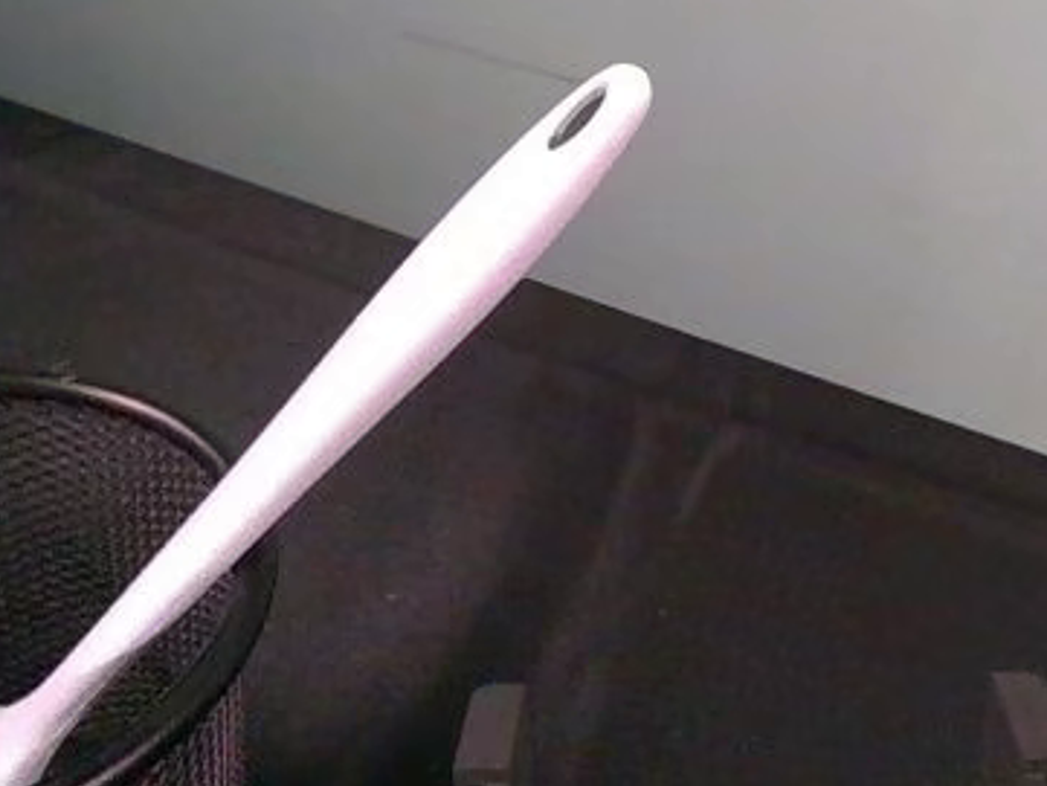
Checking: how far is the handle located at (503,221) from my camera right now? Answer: The depth is 13.6 cm.
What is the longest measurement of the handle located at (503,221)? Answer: It's about 10.9 cm long.
